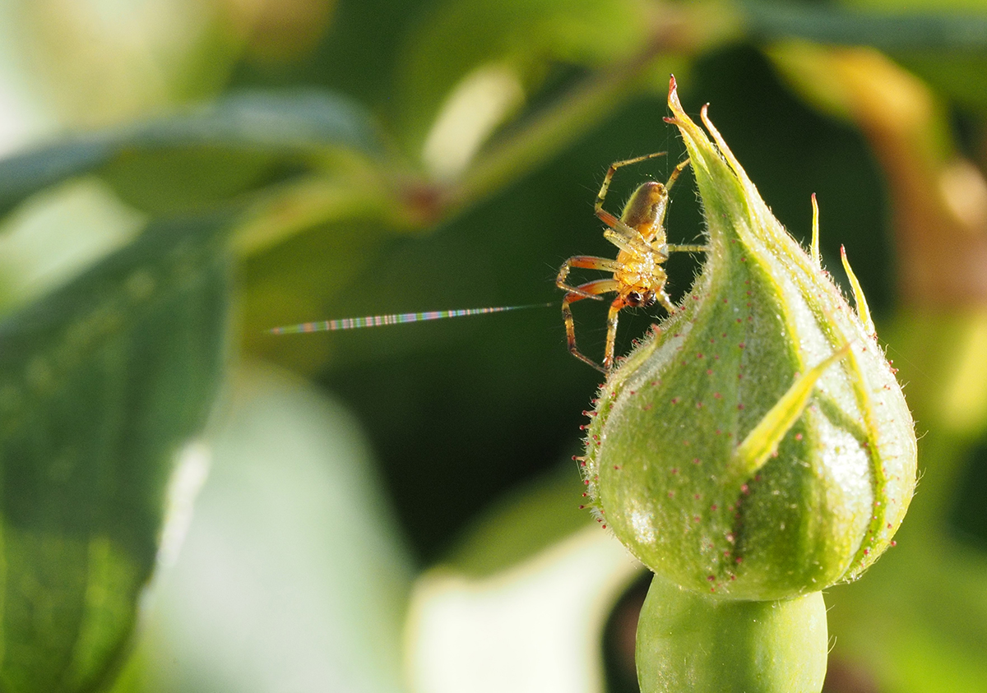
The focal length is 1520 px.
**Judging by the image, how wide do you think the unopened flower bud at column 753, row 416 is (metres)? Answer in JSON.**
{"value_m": 0.010}

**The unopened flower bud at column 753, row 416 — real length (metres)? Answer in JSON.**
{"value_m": 0.016}

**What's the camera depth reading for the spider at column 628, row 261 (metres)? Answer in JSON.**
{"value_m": 0.064}

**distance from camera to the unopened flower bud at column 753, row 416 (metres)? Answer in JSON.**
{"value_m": 0.046}

